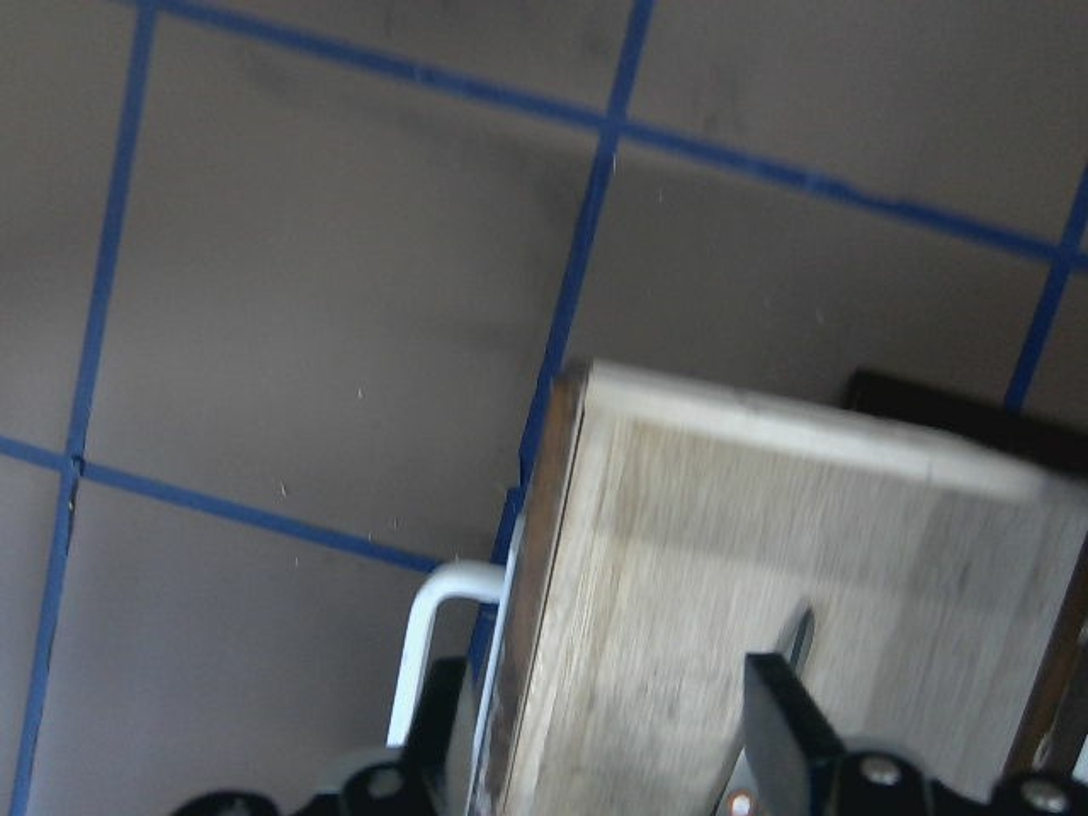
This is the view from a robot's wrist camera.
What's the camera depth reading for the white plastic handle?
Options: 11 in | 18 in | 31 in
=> 11 in
